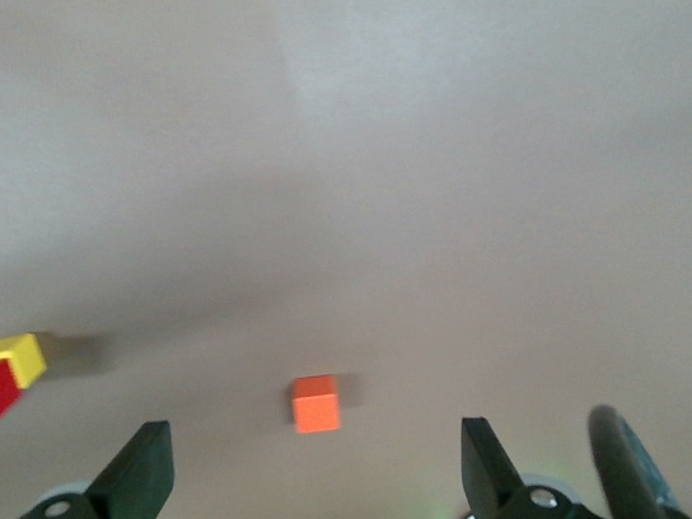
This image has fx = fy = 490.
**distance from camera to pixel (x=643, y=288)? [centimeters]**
Approx. 65.5 centimeters.

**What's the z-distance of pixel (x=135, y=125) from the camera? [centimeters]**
Approx. 54.6 centimeters.

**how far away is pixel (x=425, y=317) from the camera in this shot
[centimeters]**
Approx. 64.1 centimeters.

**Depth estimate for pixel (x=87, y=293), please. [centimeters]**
Approx. 59.5 centimeters.

